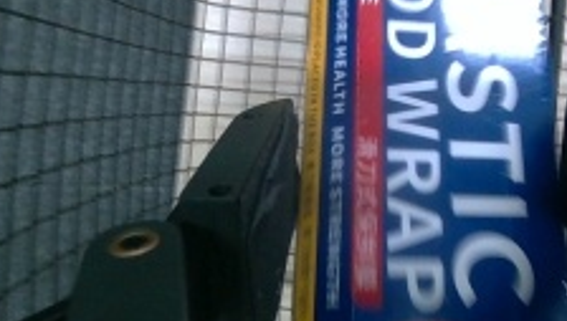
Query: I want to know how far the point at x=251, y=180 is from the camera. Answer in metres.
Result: around 0.077 metres
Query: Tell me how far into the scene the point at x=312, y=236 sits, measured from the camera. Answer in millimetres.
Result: around 89 millimetres
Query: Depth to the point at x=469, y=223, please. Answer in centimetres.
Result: around 8.6 centimetres
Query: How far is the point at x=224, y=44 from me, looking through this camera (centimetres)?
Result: around 30.0 centimetres
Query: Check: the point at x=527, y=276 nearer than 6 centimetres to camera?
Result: nope
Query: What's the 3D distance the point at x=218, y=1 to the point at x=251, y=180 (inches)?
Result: around 9.4 inches
